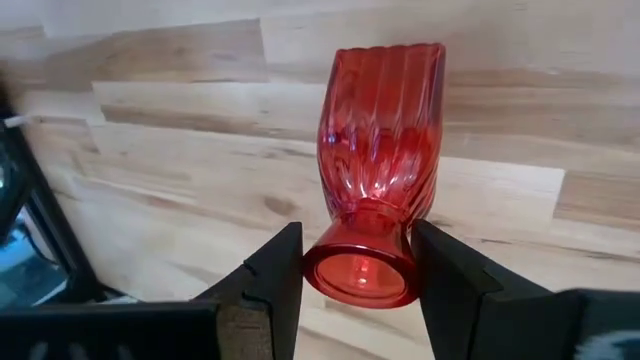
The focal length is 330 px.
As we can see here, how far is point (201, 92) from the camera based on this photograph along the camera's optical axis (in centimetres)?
27.6

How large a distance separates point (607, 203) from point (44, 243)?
0.78 meters

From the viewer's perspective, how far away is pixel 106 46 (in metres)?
0.30

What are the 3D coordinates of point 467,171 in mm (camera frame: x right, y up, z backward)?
(89, 6, -204)

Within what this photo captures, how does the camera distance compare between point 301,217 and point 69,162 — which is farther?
point 69,162

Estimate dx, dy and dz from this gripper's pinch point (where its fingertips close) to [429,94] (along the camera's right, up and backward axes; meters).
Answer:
(0.026, 0.050, -0.007)

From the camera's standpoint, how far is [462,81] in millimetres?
183

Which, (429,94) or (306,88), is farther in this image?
(306,88)

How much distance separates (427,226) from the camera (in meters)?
0.10

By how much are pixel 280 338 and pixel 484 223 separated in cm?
18.1

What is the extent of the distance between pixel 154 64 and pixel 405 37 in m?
0.22

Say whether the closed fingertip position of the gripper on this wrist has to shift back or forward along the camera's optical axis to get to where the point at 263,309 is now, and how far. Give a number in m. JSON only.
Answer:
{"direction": "back", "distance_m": 0.048}

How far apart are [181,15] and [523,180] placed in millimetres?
269

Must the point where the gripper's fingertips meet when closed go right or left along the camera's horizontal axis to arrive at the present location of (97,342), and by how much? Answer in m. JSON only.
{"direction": "left", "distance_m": 0.036}

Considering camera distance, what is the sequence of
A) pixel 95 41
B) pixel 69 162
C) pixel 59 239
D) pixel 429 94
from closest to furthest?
pixel 429 94 < pixel 95 41 < pixel 69 162 < pixel 59 239

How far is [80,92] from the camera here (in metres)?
0.36

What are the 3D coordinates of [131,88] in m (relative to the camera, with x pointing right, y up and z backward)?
(-0.191, 0.091, -0.316)

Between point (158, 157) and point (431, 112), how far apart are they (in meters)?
0.32

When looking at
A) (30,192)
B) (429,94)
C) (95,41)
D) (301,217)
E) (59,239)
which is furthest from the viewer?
(59,239)

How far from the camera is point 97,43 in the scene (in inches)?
12.16

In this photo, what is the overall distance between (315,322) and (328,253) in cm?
28.6

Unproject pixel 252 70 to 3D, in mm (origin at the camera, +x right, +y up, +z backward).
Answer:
(-56, 83, -243)

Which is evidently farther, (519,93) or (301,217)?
(301,217)

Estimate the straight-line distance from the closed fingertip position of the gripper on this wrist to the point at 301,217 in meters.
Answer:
0.18

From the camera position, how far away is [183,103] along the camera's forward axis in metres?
0.29

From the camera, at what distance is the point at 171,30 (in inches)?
10.28

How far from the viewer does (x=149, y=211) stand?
0.40 m
